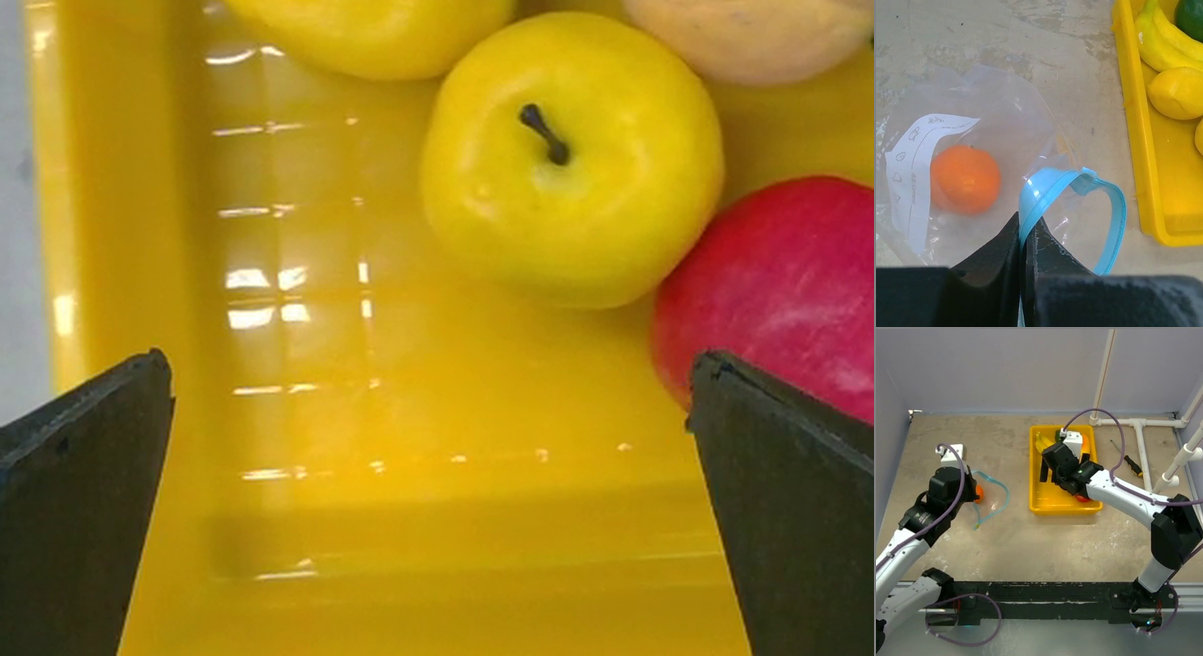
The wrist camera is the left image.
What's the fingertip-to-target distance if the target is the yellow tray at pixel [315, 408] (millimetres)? about 141 millimetres
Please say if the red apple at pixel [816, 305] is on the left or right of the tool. right
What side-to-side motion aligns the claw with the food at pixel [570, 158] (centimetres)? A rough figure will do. right by 3 centimetres
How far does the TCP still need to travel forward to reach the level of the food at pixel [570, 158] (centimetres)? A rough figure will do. about 8 centimetres
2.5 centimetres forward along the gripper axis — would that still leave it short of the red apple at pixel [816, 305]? yep
